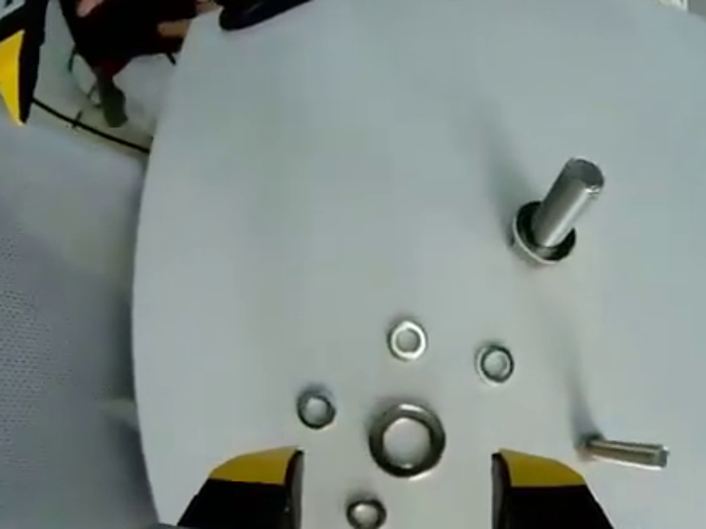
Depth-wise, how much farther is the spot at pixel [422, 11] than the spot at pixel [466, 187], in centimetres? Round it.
9 centimeters
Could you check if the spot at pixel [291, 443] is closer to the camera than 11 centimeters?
no
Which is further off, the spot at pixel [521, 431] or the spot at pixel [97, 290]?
the spot at pixel [97, 290]
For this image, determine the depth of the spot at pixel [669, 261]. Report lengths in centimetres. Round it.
16 centimeters
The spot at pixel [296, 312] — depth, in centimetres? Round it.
18 centimeters
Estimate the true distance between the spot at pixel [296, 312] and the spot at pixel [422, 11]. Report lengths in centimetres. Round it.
30 centimeters
